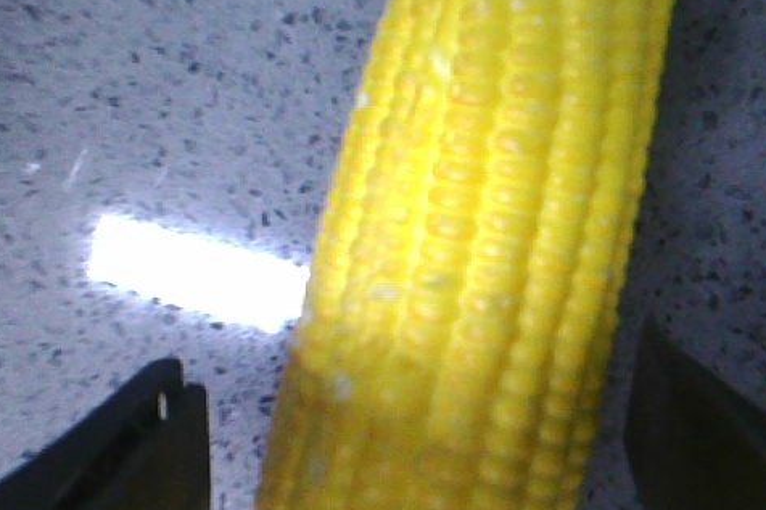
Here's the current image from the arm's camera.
**what's the side-to-side gap from the fingers to the corn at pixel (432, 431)
Answer in cm.**
Right by 0.2 centimetres

**Seen from my wrist camera, is the corn above or below my line, and how far (cm)?**
Down by 0.2 centimetres

